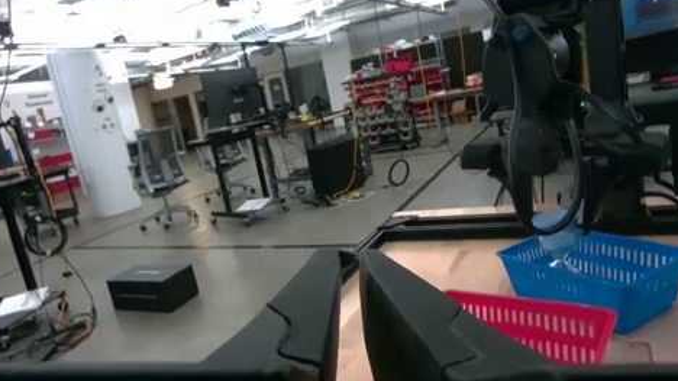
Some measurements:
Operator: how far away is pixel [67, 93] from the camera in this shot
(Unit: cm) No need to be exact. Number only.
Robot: 453
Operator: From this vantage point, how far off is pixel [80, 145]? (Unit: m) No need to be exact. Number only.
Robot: 4.65
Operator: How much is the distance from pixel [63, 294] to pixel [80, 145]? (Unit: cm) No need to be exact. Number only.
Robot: 229
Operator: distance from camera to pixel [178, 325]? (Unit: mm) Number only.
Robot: 2384
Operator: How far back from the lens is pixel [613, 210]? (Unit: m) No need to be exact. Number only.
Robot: 0.71
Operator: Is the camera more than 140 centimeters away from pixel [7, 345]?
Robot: Yes.
